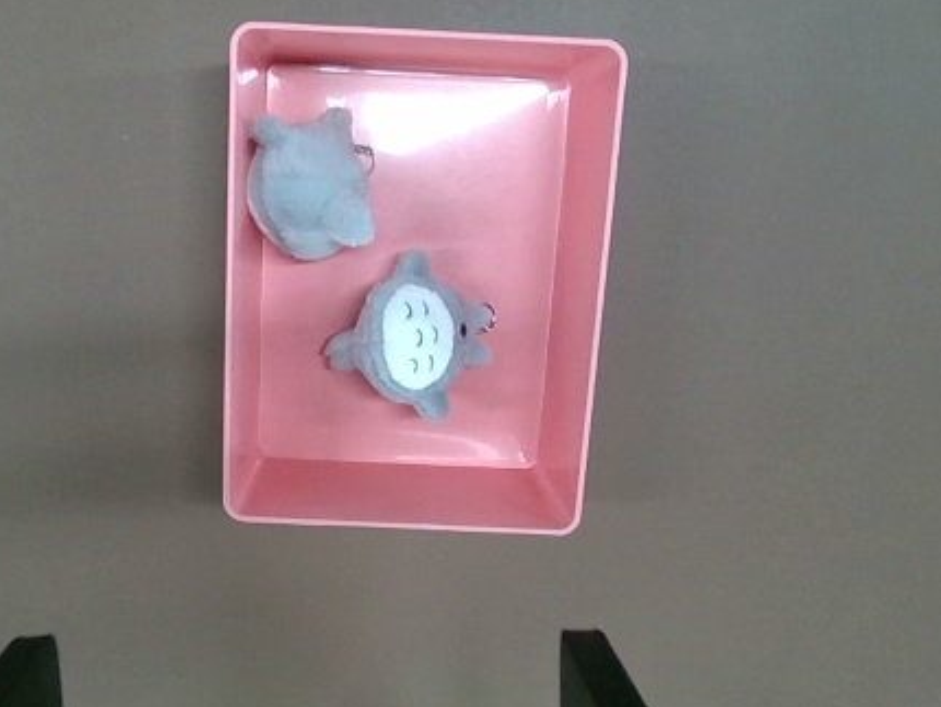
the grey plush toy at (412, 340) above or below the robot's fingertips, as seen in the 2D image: Above.
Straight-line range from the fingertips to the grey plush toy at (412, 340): 41.6 centimetres.
